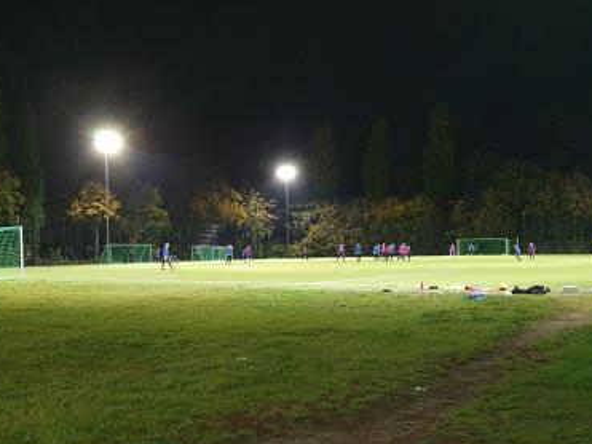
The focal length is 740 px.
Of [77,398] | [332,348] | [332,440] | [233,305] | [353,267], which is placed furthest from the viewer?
[353,267]

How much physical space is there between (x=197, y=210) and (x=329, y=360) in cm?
6593

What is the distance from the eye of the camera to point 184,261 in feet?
233

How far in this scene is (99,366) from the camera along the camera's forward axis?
1015 cm

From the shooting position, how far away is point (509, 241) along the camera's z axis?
75.3 m

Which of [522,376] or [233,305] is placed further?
[233,305]

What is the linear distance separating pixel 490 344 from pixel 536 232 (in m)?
67.8

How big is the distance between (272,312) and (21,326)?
561 cm

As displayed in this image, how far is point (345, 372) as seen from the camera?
9788 millimetres

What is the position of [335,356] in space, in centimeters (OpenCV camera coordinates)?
(59, 201, 1098)

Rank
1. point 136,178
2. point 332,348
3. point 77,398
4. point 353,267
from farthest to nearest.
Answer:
point 136,178, point 353,267, point 332,348, point 77,398

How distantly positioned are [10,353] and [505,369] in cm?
736

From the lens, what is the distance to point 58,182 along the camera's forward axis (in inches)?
2770

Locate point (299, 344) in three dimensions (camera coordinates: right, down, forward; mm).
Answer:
(52, 2022, 12189)

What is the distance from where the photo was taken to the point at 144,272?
42.5 m

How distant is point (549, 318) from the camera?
16.0 meters

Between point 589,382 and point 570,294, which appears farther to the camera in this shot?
point 570,294

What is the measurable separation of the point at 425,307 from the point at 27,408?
12.0m

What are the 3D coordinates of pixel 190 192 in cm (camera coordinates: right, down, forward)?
(-1123, -311, 7896)

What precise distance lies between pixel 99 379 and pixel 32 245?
54965 millimetres

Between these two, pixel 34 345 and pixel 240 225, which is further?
pixel 240 225

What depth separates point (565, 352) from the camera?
11448mm

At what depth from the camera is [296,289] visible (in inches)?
978
